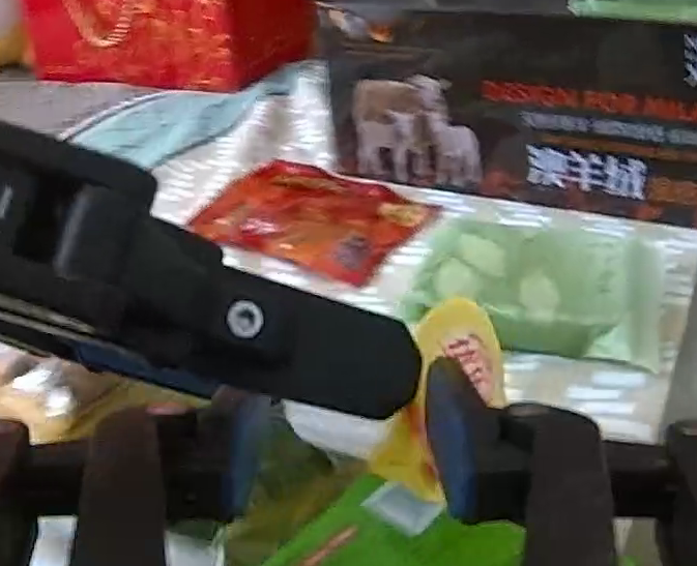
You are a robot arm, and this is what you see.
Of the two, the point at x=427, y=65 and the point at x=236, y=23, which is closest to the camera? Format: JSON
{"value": "point at x=427, y=65"}

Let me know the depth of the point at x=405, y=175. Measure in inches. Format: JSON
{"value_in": 13.6}

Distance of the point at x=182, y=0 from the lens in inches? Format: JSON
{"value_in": 18.8}

